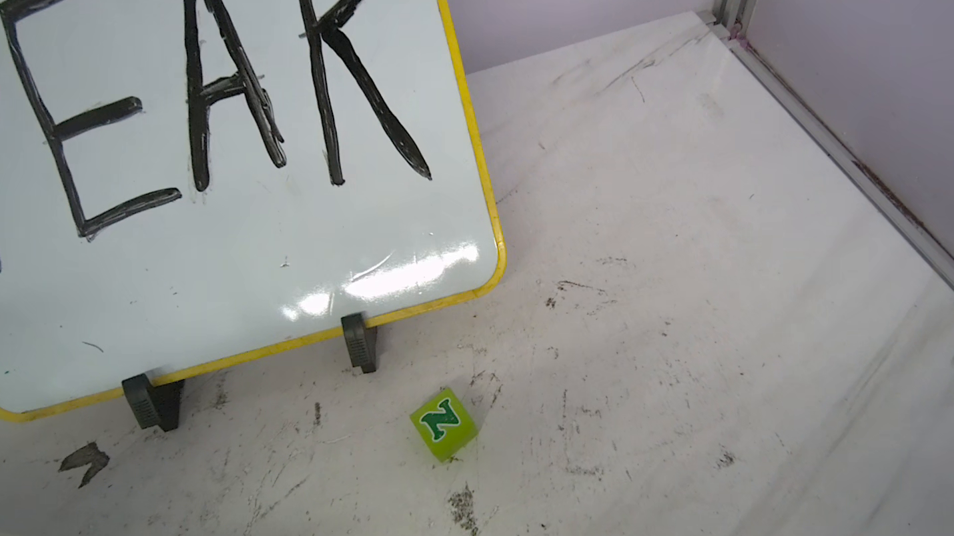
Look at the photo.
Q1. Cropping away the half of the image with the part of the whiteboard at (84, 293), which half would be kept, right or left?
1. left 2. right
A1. 2.

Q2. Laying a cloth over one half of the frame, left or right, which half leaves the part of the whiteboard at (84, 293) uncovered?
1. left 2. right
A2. 2.

